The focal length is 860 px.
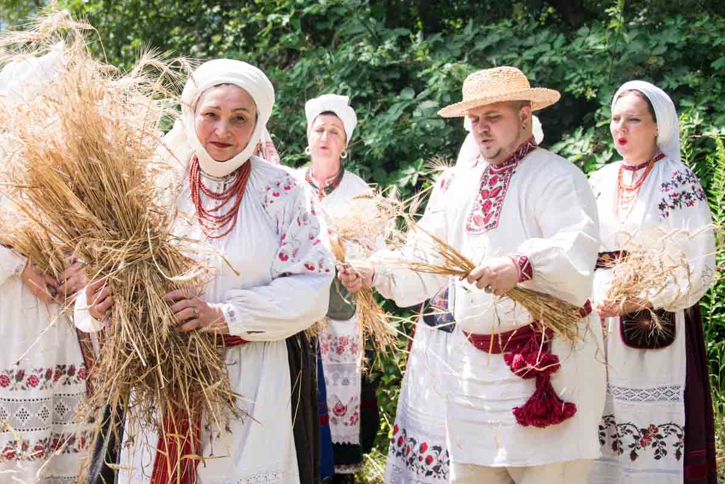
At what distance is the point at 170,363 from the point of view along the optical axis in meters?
2.45

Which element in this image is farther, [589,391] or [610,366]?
[610,366]

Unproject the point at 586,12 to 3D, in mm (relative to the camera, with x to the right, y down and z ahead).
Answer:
(1868, -1920, 7199)

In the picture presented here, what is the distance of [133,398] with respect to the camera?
99.1 inches

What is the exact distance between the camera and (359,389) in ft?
15.4

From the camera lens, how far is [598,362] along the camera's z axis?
3223mm

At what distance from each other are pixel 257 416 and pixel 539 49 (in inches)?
161

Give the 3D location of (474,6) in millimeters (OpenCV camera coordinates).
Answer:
(957, -2025, 7339)

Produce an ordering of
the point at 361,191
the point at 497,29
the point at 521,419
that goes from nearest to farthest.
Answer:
the point at 521,419, the point at 361,191, the point at 497,29

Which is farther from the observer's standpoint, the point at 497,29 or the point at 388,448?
the point at 497,29

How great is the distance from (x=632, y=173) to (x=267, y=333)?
2.12m

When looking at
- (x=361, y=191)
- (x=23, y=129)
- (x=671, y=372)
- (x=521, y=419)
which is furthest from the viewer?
(x=361, y=191)

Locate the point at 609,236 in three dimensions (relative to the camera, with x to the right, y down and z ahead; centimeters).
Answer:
(107, -3, 383)

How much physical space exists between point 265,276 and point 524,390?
1.04 meters

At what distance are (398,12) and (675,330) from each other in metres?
4.43

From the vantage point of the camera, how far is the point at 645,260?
11.6 ft

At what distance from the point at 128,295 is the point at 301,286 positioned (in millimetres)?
509

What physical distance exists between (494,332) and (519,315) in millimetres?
109

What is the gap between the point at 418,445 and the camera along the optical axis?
13.4ft

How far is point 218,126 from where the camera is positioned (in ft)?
8.57

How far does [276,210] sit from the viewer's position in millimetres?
2715

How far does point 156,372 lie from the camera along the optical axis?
96.4 inches

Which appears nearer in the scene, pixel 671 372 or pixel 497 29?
pixel 671 372
